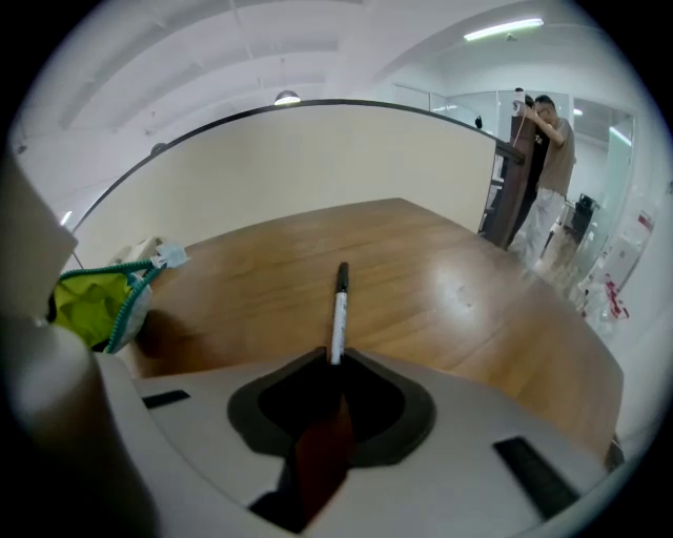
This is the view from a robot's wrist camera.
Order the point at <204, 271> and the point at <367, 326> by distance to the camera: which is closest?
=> the point at <367, 326>
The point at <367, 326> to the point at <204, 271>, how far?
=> 0.276 metres
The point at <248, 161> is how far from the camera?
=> 0.288 metres
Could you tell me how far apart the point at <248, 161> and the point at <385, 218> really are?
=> 0.330 metres
